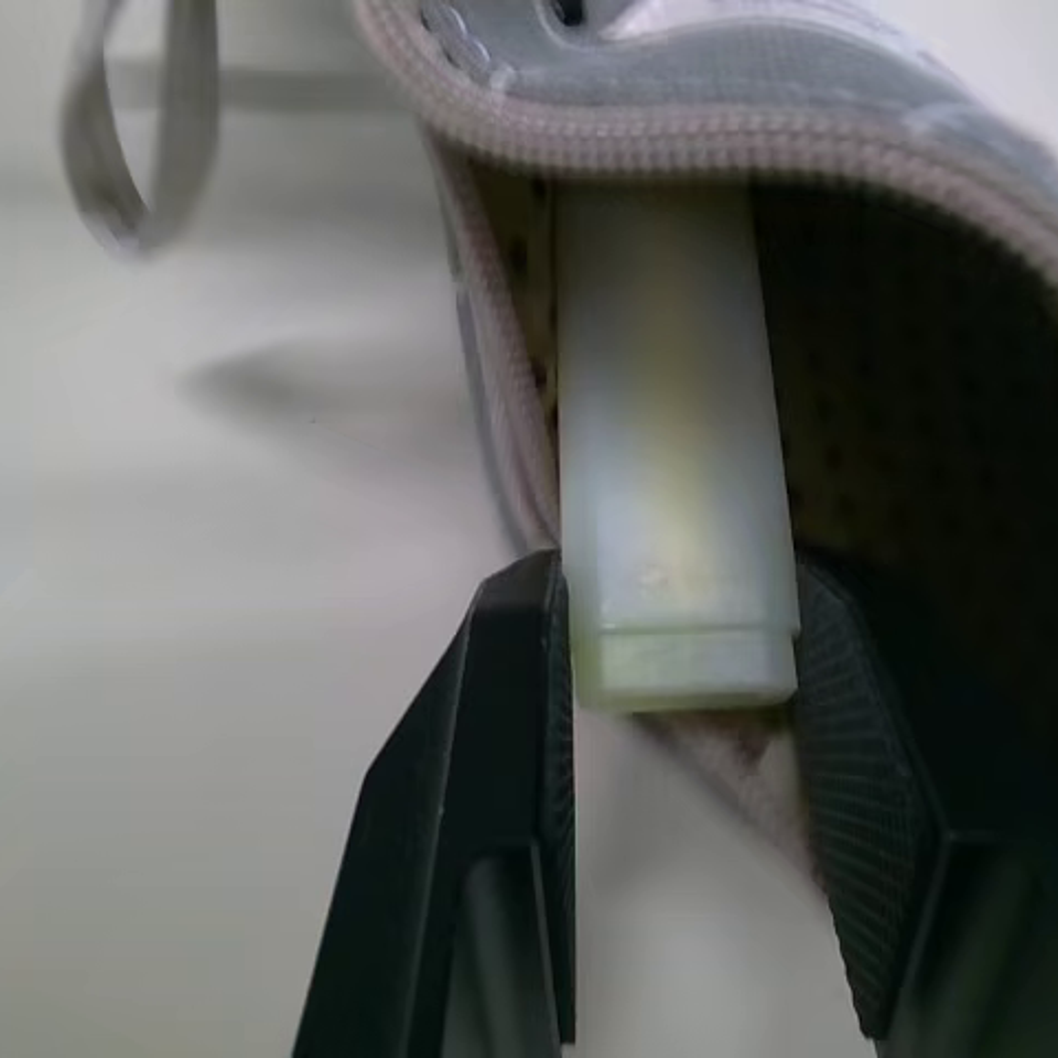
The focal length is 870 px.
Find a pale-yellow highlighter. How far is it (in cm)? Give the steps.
Location: (673, 419)
Endpoints: (558, 453), (778, 442)
Size in pixels = sqrt((778 - 558)^2 + (453 - 442)^2) = 220 px
Actual size: about 2.3 cm
Depth = focal length * actual size / size in pixels = 870 * 2.3 / 220 = 9.1 cm
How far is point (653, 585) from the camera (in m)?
0.084
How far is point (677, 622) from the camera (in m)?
0.082
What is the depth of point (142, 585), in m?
0.126
